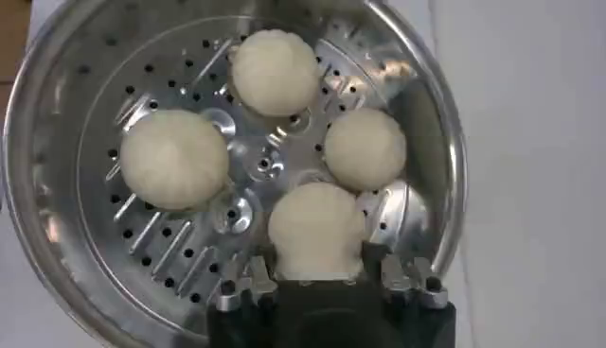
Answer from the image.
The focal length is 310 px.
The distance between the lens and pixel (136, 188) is 20.5 cm.
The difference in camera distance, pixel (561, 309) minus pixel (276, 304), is 36.3 cm.
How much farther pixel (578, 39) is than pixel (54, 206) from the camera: 40.1 cm.
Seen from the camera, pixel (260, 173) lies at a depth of 26.5 cm.
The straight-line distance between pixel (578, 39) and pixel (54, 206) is 86.8 cm.
